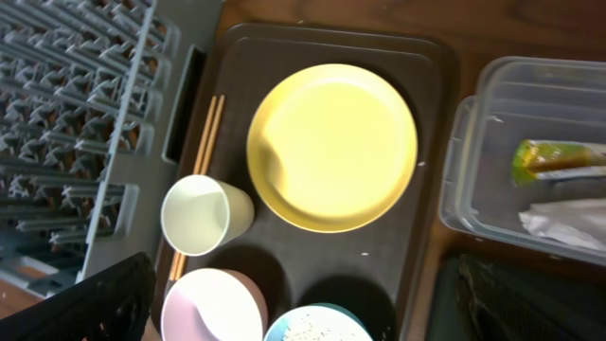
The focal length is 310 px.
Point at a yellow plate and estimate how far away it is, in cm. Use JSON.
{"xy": [331, 148], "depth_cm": 35.0}
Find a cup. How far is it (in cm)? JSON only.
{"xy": [206, 214], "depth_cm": 35.4}
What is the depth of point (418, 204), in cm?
32.1
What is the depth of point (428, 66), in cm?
33.3
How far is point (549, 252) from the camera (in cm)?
28.5
